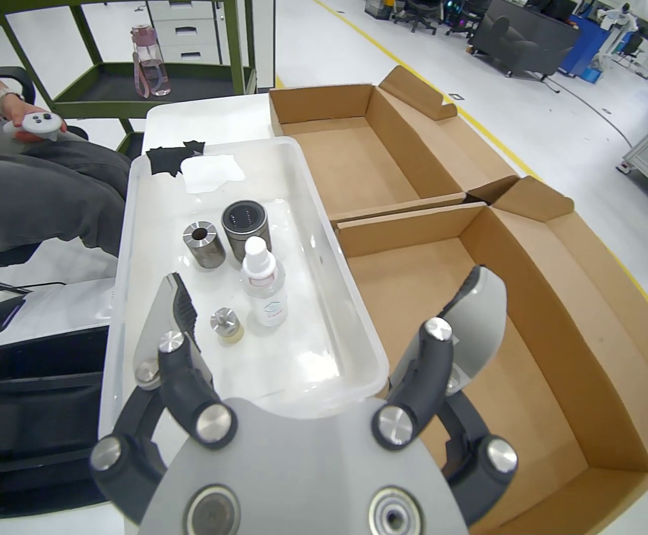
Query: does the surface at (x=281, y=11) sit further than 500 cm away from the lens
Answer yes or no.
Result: No.
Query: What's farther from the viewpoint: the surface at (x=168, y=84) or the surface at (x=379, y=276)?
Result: The surface at (x=168, y=84).
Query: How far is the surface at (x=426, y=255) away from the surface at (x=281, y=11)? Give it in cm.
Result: About 443.7 cm.
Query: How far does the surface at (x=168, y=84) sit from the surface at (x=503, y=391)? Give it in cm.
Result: About 129.1 cm.
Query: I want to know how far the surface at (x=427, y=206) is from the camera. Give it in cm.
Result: About 31.4 cm.
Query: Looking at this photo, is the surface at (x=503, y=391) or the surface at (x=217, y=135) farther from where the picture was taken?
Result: The surface at (x=217, y=135).
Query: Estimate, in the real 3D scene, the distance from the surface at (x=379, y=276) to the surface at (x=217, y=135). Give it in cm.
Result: About 40.9 cm.
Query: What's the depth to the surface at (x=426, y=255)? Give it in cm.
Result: About 34.7 cm.
